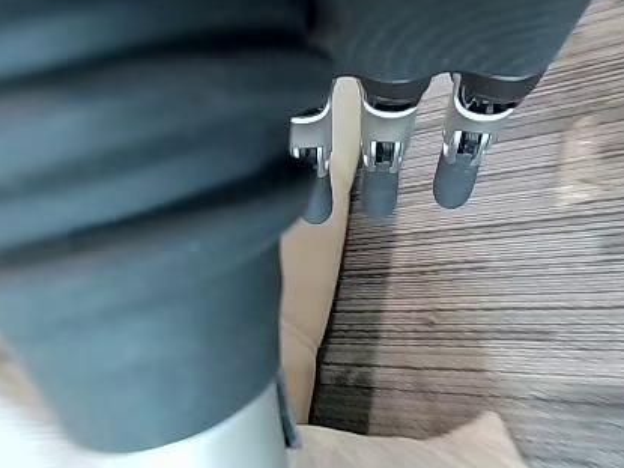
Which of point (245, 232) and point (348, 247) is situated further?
point (348, 247)

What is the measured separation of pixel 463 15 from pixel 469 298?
0.40 m

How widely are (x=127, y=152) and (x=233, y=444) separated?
45mm

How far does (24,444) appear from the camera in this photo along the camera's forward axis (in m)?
0.18

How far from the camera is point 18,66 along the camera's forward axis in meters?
0.04

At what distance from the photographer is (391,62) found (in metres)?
0.08

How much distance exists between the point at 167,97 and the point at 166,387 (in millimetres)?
37

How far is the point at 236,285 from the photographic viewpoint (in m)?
0.06

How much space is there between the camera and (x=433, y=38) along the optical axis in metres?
0.07

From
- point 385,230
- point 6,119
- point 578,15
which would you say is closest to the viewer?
point 6,119

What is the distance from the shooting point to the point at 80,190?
52 millimetres

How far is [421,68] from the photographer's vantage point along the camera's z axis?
0.272 ft

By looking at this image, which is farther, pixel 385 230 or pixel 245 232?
pixel 385 230

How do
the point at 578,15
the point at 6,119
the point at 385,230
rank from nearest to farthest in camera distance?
the point at 6,119 < the point at 578,15 < the point at 385,230

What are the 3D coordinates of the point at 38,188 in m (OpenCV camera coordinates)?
(-0.029, -0.005, 0.051)

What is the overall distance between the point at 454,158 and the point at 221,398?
117mm

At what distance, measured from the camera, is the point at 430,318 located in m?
0.44

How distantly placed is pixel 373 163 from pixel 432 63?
0.279 ft

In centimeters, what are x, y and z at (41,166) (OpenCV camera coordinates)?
(-2.8, -0.7, 4.9)

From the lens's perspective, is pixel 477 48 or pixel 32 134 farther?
pixel 477 48

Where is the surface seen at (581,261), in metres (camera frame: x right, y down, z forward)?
(0.242, 0.024, 0.390)

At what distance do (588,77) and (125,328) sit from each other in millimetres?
547

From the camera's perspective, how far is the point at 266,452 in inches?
2.91
